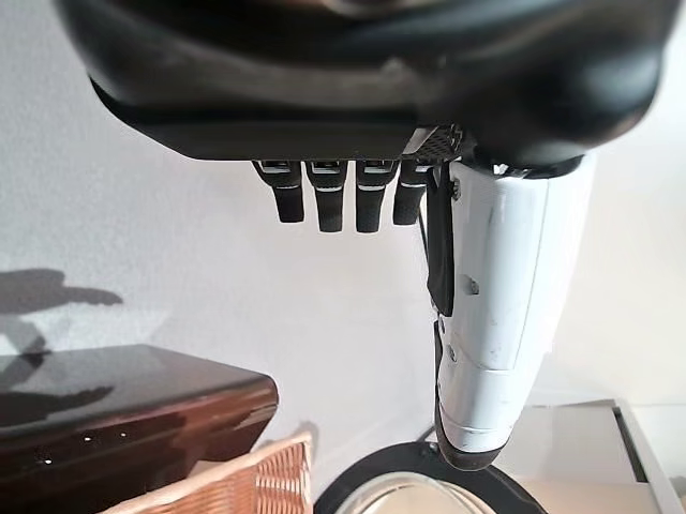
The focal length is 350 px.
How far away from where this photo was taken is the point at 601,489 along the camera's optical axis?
66.4 cm

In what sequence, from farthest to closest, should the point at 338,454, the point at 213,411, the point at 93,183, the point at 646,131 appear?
the point at 646,131 → the point at 338,454 → the point at 93,183 → the point at 213,411

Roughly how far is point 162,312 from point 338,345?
1.133ft

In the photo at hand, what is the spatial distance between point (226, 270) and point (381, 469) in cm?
36.1

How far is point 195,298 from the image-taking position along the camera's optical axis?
1.564 ft

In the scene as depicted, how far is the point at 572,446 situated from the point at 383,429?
479 mm

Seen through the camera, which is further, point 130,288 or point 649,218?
point 649,218

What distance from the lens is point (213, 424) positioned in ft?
0.897

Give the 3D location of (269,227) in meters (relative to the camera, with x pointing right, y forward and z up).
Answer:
(-0.146, 0.609, 0.042)

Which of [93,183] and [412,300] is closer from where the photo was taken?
[93,183]

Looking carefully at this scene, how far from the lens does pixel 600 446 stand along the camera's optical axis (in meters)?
0.818

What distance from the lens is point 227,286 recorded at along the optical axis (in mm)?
520

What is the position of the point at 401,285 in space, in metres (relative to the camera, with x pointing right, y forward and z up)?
(0.132, 0.934, -0.091)

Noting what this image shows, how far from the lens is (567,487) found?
27.00 inches

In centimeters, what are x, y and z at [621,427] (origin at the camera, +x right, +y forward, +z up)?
(69.3, 89.1, -45.5)

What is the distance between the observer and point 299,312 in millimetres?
626

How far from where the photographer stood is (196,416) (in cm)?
26.7

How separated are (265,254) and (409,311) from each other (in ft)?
1.619

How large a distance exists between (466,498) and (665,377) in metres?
0.947

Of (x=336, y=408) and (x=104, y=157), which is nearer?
(x=104, y=157)

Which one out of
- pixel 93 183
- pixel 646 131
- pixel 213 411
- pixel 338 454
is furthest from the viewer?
pixel 646 131

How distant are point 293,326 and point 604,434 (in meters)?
0.844

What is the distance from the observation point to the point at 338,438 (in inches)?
25.09
